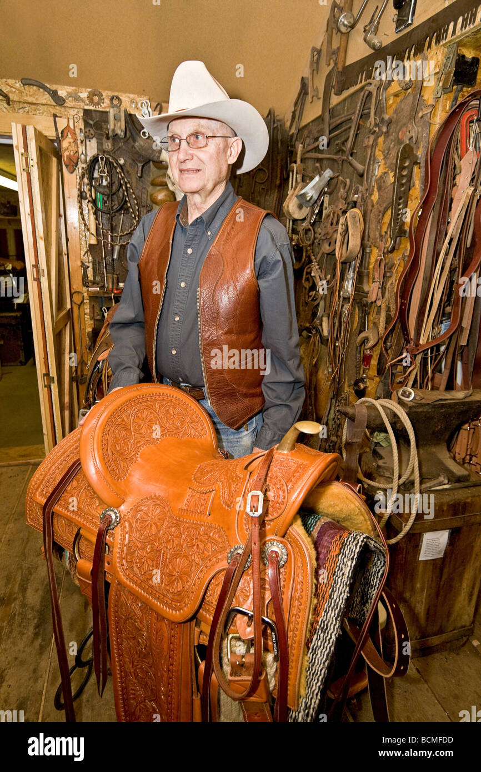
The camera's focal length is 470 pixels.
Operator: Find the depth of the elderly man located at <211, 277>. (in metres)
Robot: 1.270 metres
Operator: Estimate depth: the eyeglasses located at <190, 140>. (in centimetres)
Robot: 123.9 centimetres
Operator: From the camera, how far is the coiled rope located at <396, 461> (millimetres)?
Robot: 1292 millimetres
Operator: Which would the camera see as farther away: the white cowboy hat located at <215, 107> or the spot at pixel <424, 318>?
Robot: the spot at pixel <424, 318>
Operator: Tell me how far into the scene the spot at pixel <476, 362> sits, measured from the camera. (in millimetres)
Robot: 1677 millimetres
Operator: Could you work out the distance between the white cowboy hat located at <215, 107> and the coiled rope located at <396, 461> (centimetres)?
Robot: 104.9 centimetres
